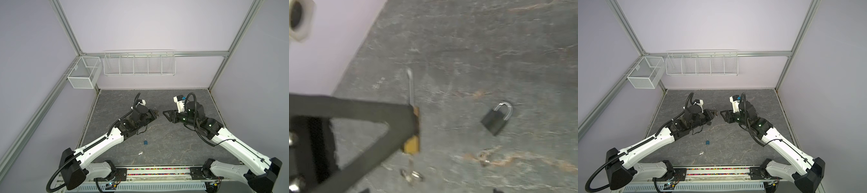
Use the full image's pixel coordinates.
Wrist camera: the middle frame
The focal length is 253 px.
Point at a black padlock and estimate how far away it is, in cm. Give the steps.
Position in the image: (496, 118)
Edge pixels: (487, 129), (510, 103)
Size in the image = √((510 − 487)² + (129 − 103)²) = 35 px
Physical size ≈ 5.4 cm
Distance = focal length × physical size / size in the image = 253 × 5.4 / 35 = 39.0 cm
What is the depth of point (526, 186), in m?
0.339
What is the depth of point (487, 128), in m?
0.396
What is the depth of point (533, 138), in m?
0.361
